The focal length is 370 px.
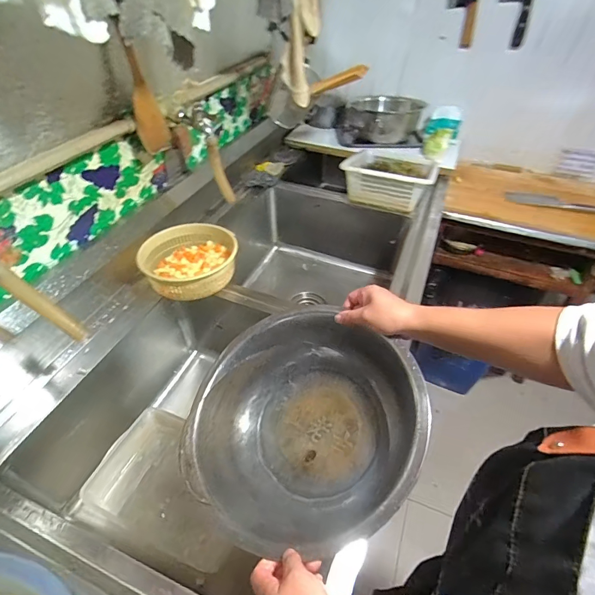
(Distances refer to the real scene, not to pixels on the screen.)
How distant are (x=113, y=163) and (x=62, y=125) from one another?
131 mm

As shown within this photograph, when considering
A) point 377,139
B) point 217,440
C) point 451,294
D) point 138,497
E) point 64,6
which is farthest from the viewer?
point 451,294

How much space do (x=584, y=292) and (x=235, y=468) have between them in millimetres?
1275

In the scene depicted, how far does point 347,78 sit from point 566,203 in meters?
0.816

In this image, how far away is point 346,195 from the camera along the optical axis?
3.586ft

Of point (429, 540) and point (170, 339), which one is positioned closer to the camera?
point (170, 339)

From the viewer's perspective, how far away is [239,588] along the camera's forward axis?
62.2cm

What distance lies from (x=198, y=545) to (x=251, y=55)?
1241 millimetres

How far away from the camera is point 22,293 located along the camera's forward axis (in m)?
0.503

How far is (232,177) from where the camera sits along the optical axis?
1203 millimetres

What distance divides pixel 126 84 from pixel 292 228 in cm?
62.9

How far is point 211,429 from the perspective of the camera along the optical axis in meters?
0.533

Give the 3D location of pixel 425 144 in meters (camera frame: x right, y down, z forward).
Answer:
(0.423, -0.503, 1.227)

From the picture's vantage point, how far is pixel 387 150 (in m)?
1.245

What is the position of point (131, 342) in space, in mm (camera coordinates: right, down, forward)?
(-382, 105, 858)

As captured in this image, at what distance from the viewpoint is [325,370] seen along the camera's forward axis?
601mm

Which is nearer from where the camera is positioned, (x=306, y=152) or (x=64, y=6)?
(x=64, y=6)

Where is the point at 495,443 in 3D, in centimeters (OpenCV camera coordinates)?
(67.1, 49.4, 126.3)

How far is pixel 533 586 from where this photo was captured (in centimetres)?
19.7

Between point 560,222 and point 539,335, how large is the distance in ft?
3.109

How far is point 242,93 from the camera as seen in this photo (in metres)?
1.106

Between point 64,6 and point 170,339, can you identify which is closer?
point 64,6

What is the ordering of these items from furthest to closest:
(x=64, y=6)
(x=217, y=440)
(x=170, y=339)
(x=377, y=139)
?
(x=377, y=139) > (x=170, y=339) > (x=217, y=440) > (x=64, y=6)
